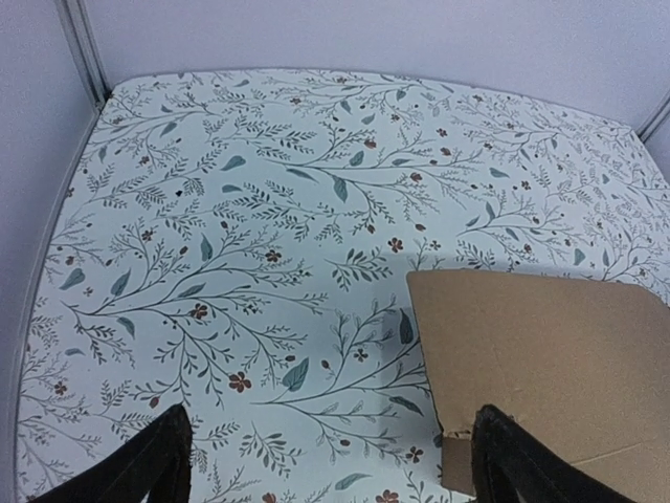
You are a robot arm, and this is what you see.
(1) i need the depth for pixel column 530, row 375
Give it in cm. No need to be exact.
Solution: 21 cm
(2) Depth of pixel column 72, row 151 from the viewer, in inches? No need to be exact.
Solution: 17 in
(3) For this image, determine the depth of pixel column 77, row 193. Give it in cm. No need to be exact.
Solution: 36 cm
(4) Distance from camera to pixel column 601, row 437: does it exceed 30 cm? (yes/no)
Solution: no
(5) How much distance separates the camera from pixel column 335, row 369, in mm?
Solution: 301 mm
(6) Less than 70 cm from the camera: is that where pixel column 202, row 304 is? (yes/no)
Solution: yes
